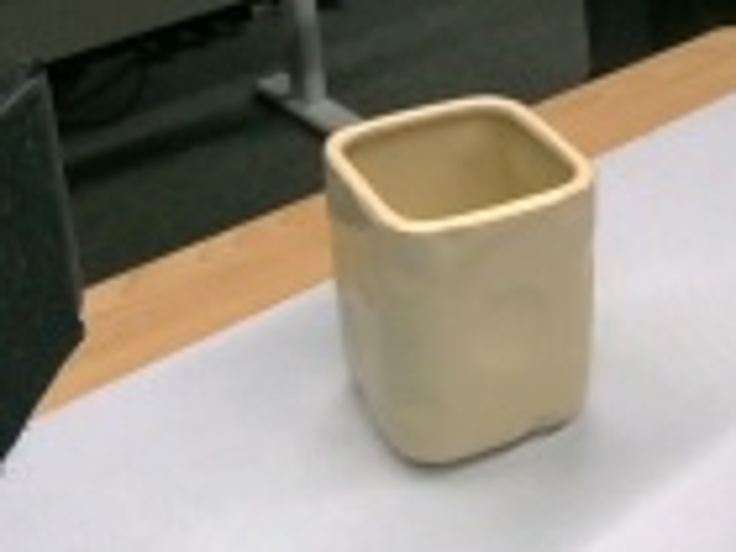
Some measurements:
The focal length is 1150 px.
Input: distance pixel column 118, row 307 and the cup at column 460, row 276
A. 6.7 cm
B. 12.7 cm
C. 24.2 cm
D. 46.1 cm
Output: C
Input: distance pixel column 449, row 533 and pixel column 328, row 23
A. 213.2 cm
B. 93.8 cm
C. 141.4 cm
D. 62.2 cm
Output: A
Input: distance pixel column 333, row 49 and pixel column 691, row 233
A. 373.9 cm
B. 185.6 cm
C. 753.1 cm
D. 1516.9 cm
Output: B
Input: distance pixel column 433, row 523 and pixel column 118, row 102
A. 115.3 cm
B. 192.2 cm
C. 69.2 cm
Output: B
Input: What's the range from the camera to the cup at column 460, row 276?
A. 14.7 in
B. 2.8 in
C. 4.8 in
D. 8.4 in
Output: A
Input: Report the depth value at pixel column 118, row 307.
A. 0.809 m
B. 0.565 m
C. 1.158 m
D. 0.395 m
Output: B
